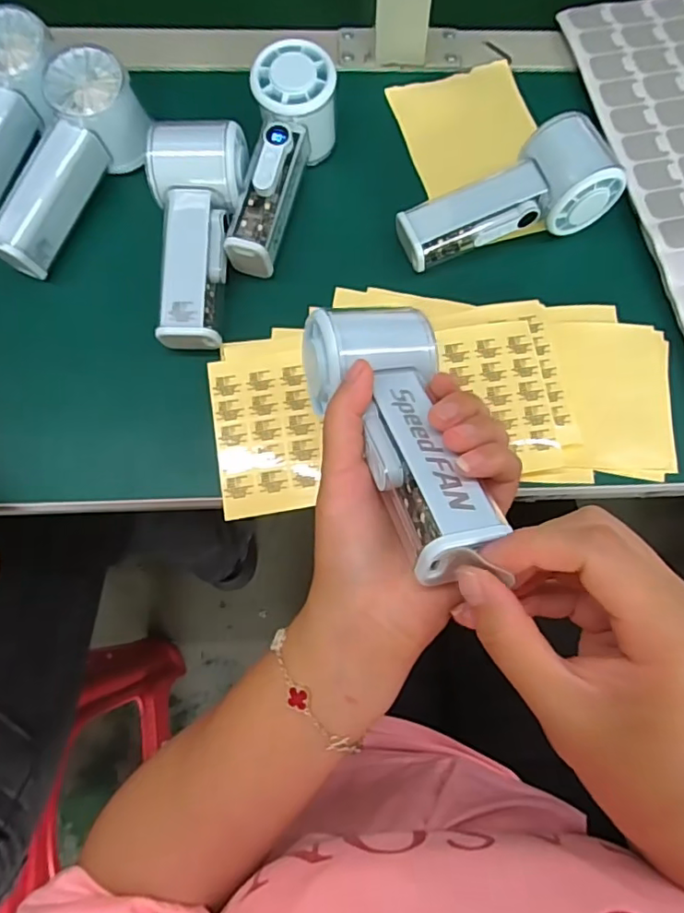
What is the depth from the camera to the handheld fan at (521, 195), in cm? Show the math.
Edge pixels: (413, 270), (609, 148)
Physical size across the line of sight: about 16.3 cm
Apparent size = sqrt((609 - 413)^2 + (270 - 148)^2) = 231 px
Focal length: about 560 px
Depth = focal length * physical size / apparent size = 560 * 16.3 / 231 = 39.5 cm
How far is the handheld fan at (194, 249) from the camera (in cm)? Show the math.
Edge pixels: (197, 121), (197, 350)
Physical size across the line of sight: about 15.3 cm
Apparent size = 350 - 121 = 229 px
Depth = focal length * physical size / apparent size = 560 * 15.3 / 229 = 37.4 cm
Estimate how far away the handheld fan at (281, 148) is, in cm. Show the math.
Edge pixels: (303, 39), (267, 278)
Physical size across the line of sight: about 16.9 cm
Apparent size = sqrt((303 - 267)^2 + (278 - 39)^2) = 242 px
Depth = focal length * physical size / apparent size = 560 * 16.9 / 242 = 39.1 cm
